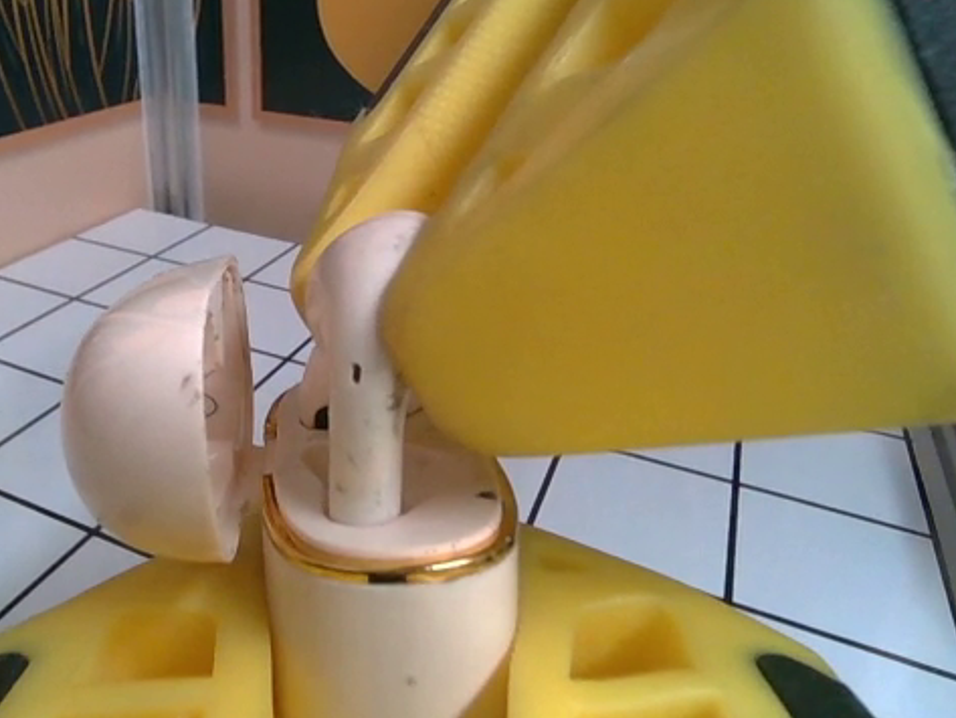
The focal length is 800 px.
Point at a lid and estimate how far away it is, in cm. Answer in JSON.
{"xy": [158, 379], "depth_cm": 6.0}
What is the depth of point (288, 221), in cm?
84.8
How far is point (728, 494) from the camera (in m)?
0.454
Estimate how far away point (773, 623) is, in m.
0.370
